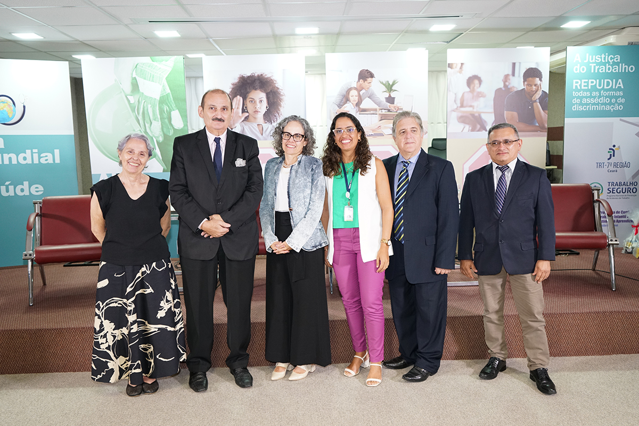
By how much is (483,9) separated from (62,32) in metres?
5.55

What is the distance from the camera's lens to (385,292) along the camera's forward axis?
13.3ft

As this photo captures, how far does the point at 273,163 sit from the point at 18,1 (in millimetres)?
3994

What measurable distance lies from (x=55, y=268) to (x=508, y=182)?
5011mm

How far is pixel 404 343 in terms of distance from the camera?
2.97 m

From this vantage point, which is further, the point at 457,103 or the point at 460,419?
the point at 457,103

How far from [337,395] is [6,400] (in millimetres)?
2053

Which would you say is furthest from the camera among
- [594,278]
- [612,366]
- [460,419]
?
[594,278]

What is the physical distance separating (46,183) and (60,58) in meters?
3.45

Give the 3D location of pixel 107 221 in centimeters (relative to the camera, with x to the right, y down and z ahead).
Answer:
(-123, 5, 257)

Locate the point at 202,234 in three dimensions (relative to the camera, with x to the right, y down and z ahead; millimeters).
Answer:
(-694, 128, 2627)

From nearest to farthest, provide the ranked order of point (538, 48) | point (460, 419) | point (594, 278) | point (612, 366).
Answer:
1. point (460, 419)
2. point (612, 366)
3. point (594, 278)
4. point (538, 48)

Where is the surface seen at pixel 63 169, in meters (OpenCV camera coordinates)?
(-3.19, -0.55, 5.51)

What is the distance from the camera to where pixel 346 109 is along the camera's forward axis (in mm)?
5121

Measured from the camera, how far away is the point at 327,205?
9.16 feet

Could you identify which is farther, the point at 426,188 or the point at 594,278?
the point at 594,278

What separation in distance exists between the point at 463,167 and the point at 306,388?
3423mm

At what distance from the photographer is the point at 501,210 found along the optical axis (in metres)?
2.70

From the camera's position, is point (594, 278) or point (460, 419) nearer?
point (460, 419)

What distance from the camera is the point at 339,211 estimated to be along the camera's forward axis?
268cm

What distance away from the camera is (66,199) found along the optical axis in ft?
14.2

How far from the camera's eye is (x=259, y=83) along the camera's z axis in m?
5.20

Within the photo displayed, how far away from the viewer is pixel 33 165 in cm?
544
